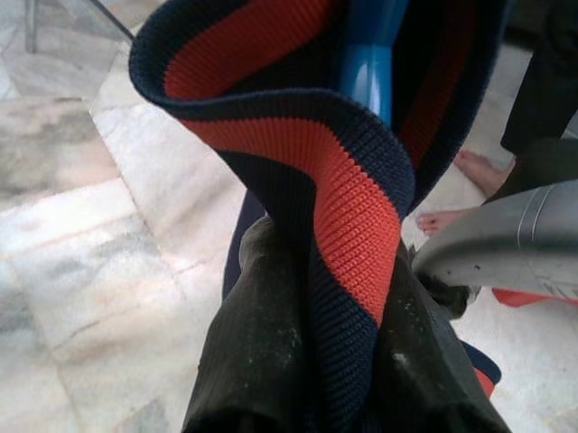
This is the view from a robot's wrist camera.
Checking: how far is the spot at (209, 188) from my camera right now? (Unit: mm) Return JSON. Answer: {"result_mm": 879}
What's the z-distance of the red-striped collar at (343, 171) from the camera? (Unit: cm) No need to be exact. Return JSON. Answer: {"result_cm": 5}
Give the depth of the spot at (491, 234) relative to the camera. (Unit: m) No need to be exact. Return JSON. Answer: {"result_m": 0.33}
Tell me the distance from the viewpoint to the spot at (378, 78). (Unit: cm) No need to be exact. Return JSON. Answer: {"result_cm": 6}
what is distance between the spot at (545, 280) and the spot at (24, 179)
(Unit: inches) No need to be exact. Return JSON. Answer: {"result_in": 40}
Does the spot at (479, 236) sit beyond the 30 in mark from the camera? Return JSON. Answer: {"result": false}
